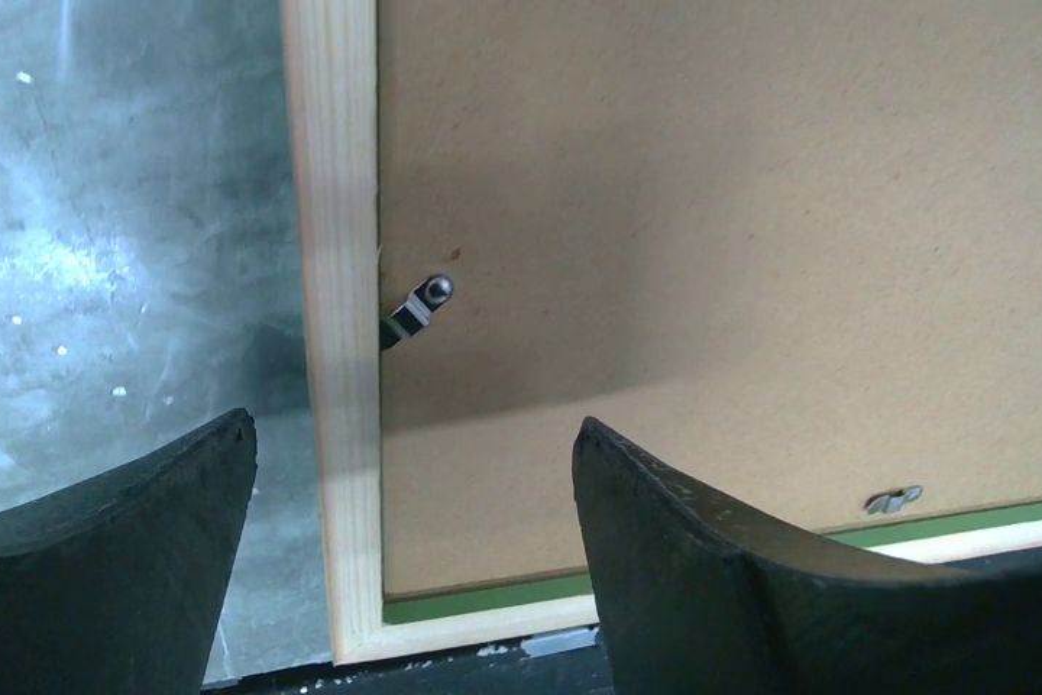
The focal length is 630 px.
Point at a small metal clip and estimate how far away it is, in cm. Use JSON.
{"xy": [430, 296], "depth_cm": 14.6}
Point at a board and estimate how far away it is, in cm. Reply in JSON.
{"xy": [719, 188], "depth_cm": 15.2}
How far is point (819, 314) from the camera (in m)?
0.178
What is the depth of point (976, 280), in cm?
18.5
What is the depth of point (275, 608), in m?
0.195
